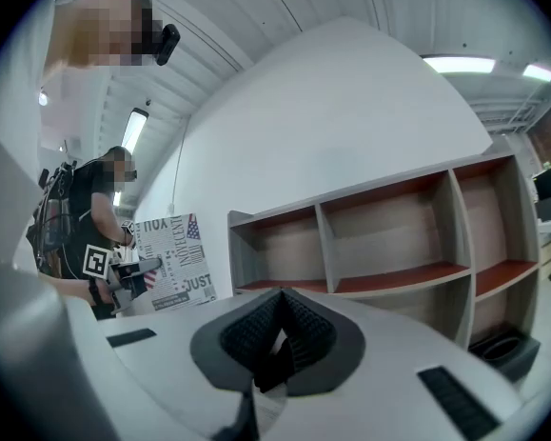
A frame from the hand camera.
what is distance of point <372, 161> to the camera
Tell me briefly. Estimated at 39 centimetres.
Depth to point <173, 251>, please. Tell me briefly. Point <173, 251> sits about 33 centimetres away.
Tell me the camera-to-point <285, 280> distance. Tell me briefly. Point <285, 280> sits about 49 centimetres away.
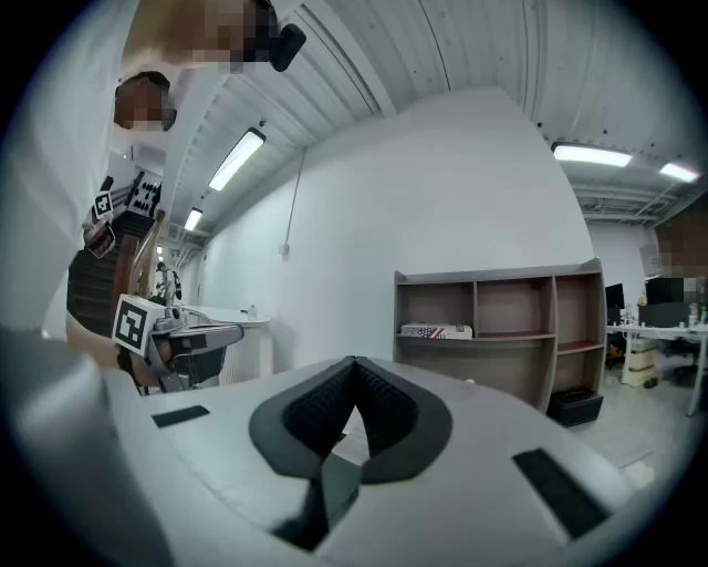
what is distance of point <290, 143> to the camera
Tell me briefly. Estimated at 165 centimetres.
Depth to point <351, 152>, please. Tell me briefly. Point <351, 152> sits about 126 centimetres away.
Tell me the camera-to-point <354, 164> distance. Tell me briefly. Point <354, 164> sits about 121 centimetres away.
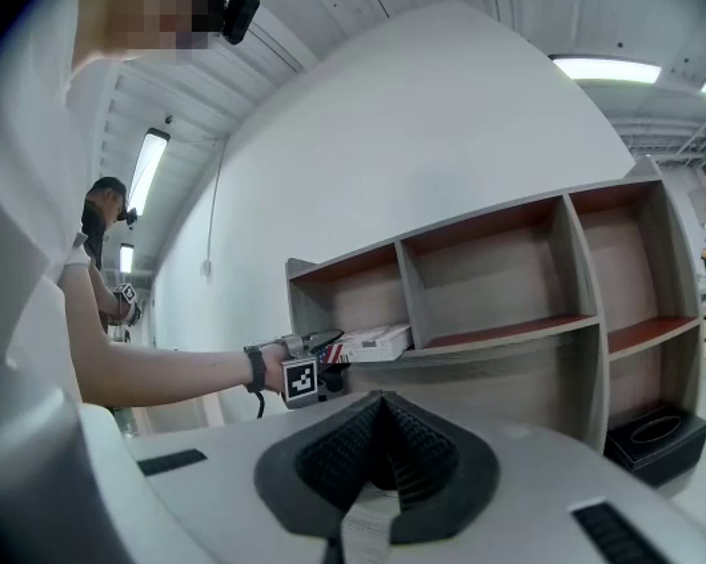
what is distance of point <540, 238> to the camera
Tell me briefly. Estimated at 33 centimetres.
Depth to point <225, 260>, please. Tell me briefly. Point <225, 260> sits about 113 centimetres away.
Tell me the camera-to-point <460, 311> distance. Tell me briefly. Point <460, 311> sits about 41 centimetres away.
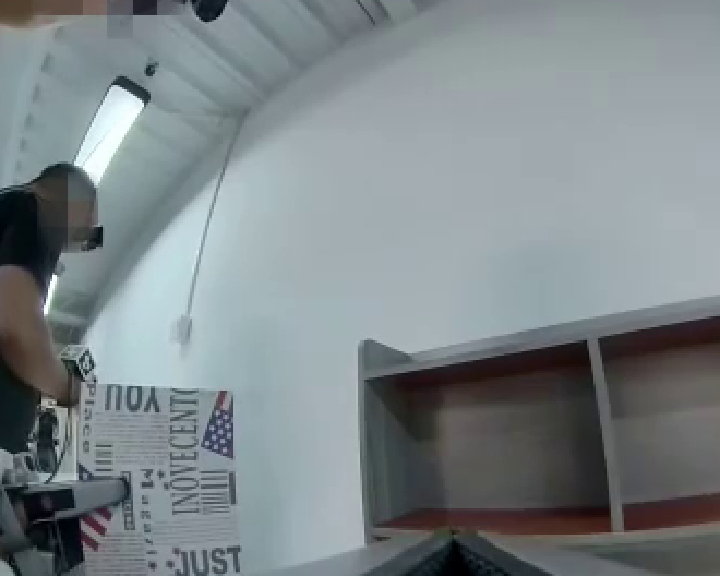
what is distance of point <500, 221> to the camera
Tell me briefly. Estimated at 59 centimetres.
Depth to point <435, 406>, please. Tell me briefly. Point <435, 406> sits about 51 centimetres away.
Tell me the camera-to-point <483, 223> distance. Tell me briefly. Point <483, 223> sits about 62 centimetres away.
